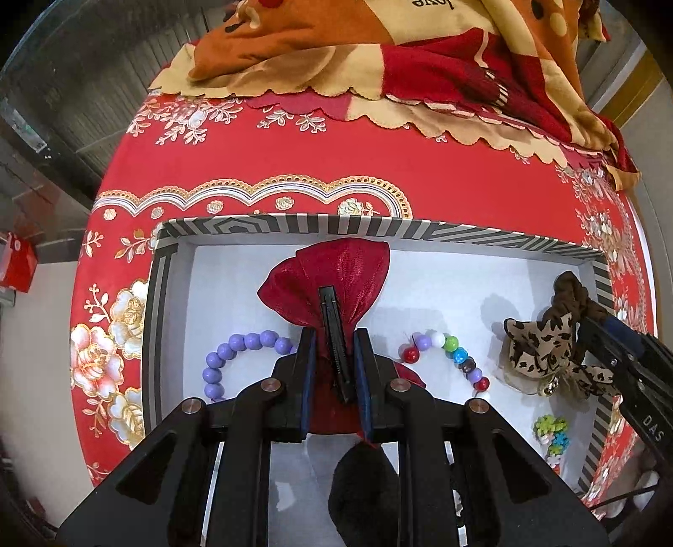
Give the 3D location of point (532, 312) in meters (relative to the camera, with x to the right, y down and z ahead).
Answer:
(0.145, 0.027, 0.147)

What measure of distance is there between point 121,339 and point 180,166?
141mm

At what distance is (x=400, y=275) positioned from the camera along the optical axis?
0.491 feet

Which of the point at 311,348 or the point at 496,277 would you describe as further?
the point at 496,277

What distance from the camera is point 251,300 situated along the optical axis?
5.66 inches

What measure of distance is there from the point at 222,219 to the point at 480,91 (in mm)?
270

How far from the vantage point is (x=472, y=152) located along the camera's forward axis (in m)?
0.185

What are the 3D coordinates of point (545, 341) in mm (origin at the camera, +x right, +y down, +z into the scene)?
(117, 37, 104)

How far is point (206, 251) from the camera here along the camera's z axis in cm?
14.9

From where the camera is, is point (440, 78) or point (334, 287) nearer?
point (334, 287)

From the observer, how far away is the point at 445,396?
0.436ft

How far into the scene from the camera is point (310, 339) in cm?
10.5

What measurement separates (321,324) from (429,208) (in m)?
0.110

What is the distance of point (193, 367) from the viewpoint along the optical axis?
132 millimetres

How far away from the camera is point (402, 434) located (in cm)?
6.2

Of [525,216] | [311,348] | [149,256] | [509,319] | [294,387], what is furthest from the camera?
[525,216]

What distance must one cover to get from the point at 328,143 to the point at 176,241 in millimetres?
128

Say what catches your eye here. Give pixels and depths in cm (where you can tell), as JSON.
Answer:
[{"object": "shallow white box", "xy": [168, 269], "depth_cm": 12.5}, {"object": "black hair clip", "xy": [334, 336], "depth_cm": 11.1}, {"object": "red satin bow", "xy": [336, 269], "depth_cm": 12.2}, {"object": "multicoloured bead bracelet", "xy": [454, 357]}, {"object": "purple bead bracelet", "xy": [232, 351]}]
